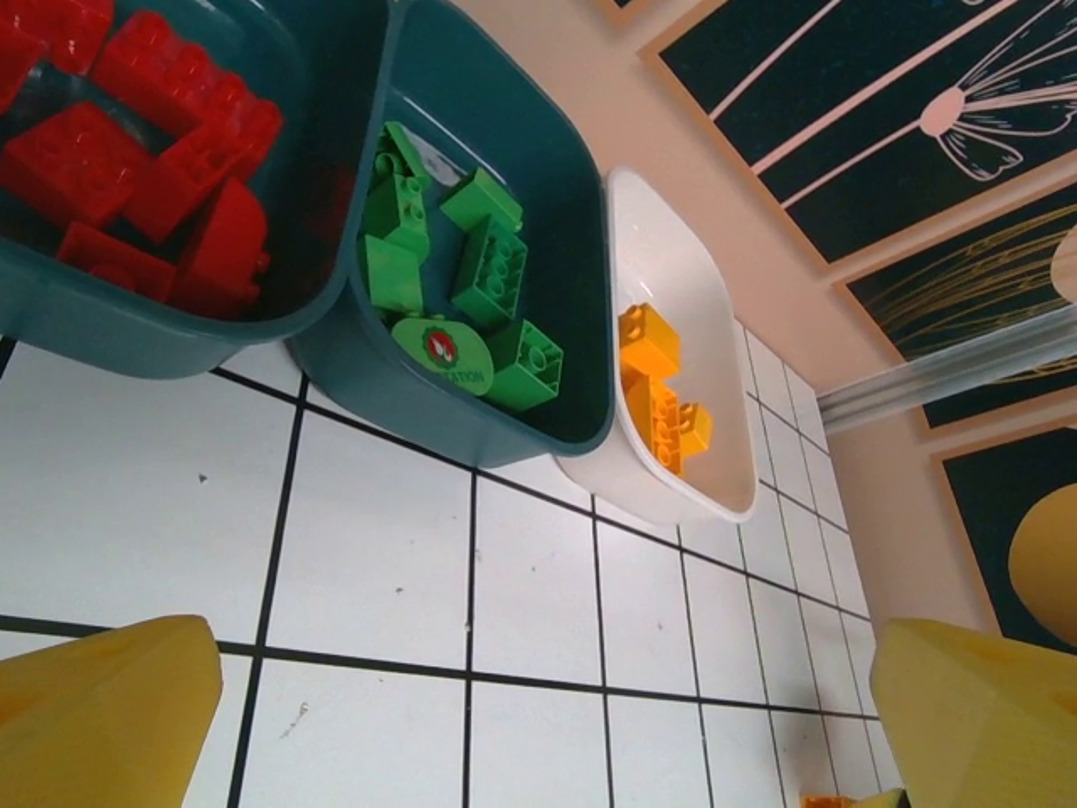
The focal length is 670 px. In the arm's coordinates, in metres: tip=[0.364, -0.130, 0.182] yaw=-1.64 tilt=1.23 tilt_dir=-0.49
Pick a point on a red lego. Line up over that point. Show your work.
Red lego: at (76, 167)
Spot straight below the gripper: (94, 742)
Gap right in the image ≈ -0.071 m
Gap up in the image ≈ 0.166 m
Image right, in the arm's axes = (cos(yaw), sin(yaw)) = (cos(-1.64), sin(-1.64)) = (-0.069, -0.998)
Image up, in the arm's axes = (-sin(yaw), cos(yaw)) = (0.998, -0.069)
Move = gap right × image right + gap up × image up = -0.071 × (-0.069, -0.998) + 0.166 × (0.998, -0.069) = (0.171, 0.059) m
Goal = tip + move = (0.364, -0.130) + (0.171, 0.059) = (0.535, -0.071) m
Distance to move = √(0.171² + 0.059²) = 0.181 m
Lined up already (within 0.02 m)? 0.181 ≥ 0.02, so no
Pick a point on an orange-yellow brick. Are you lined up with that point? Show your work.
Orange-yellow brick: at (648, 337)
Spot straight below the gripper: (94, 742)
Gap right in the image ≈ 0.204 m
Gap up in the image ≈ 0.232 m
Image right, in the arm's axes = (cos(yaw), sin(yaw)) = (cos(-1.64), sin(-1.64)) = (-0.069, -0.998)
Image up, in the arm's axes = (-sin(yaw), cos(yaw)) = (0.998, -0.069)
Move = gap right × image right + gap up × image up = 0.204 × (-0.069, -0.998) + 0.232 × (0.998, -0.069) = (0.217, -0.220) m
Goal = tip + move = (0.364, -0.130) + (0.217, -0.220) = (0.581, -0.350) m
Distance to move = √(0.217² + (-0.220)²) = 0.309 m
Lined up (within 0.02 m)? 0.309 ≥ 0.02, so no
